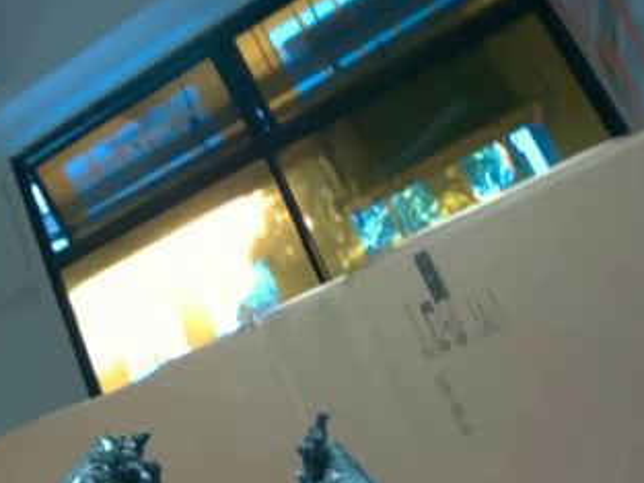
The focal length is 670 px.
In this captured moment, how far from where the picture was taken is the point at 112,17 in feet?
9.371

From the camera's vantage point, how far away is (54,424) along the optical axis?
3.410 feet

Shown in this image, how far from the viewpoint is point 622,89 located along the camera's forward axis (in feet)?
7.207

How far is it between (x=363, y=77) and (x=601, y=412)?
2.358 m

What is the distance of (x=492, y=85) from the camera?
2.825 meters

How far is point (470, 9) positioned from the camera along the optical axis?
2.857 meters

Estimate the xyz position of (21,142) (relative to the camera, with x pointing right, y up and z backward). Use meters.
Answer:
(-1.559, 0.513, -3.280)

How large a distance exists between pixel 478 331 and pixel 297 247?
7.197 ft

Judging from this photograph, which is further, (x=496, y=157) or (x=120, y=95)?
(x=120, y=95)

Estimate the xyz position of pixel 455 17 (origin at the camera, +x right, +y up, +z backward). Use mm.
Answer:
(548, 942, -2874)

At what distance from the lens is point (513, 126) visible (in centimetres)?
280.2

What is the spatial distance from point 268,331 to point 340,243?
2049mm

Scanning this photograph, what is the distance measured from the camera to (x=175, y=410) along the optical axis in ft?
3.196

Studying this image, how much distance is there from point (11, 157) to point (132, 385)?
2.809 meters

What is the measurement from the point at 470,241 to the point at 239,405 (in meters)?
0.389

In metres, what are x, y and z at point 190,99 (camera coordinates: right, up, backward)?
(-0.647, 0.694, -3.194)

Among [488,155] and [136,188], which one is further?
[136,188]

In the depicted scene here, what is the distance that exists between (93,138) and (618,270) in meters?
2.979

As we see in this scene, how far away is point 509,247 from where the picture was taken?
856mm

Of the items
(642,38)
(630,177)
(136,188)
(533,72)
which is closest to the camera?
(630,177)

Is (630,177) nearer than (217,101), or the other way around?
(630,177)

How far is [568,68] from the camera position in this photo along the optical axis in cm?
273.6

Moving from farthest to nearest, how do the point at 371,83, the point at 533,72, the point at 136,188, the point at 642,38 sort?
the point at 136,188
the point at 371,83
the point at 533,72
the point at 642,38
